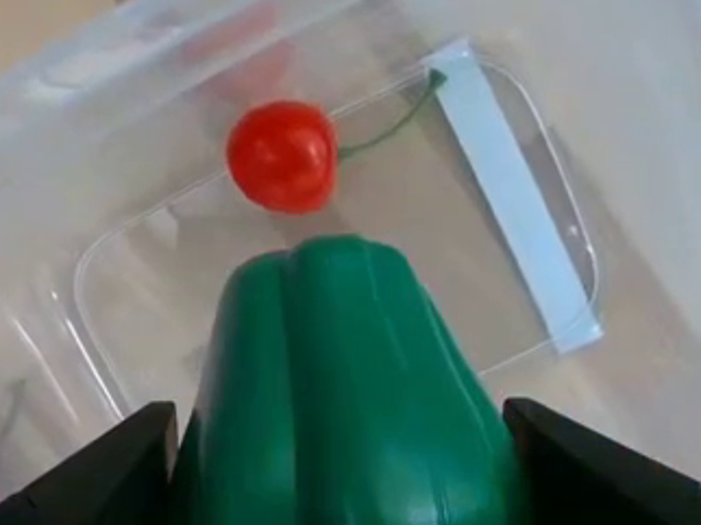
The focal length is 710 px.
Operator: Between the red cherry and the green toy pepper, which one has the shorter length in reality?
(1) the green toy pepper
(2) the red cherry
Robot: 2
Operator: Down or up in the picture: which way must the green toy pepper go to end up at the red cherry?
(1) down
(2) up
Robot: 2
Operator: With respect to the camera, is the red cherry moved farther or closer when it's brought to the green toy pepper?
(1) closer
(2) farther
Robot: 1
